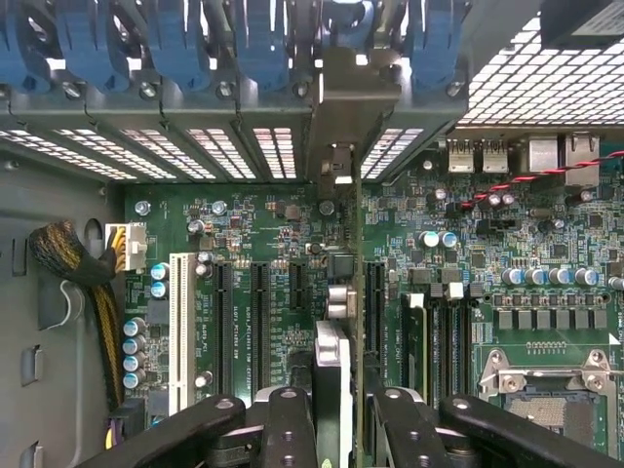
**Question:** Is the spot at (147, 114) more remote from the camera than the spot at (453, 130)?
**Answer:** Nope.

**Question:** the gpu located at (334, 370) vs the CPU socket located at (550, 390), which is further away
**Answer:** The CPU socket.

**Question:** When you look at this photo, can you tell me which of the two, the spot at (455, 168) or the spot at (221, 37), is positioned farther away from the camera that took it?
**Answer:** The spot at (455, 168).

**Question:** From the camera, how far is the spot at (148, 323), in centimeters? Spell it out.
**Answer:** Twenty-one centimetres.

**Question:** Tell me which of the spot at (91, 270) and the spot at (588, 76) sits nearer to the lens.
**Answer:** The spot at (588, 76).

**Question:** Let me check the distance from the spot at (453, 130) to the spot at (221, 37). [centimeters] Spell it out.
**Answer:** Twelve centimetres.

